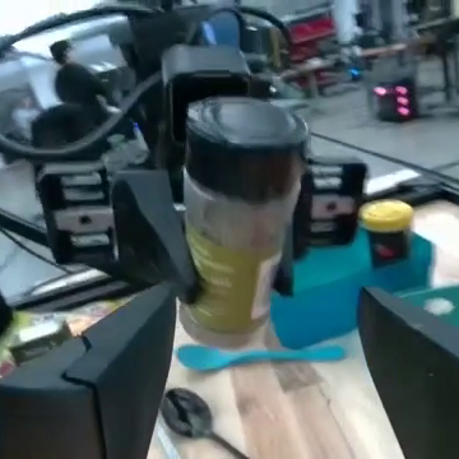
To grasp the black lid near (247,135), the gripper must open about 40 mm.
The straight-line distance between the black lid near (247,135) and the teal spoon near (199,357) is 353 mm.
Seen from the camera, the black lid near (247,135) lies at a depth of 135 mm.
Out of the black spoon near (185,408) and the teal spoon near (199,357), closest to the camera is the black spoon.
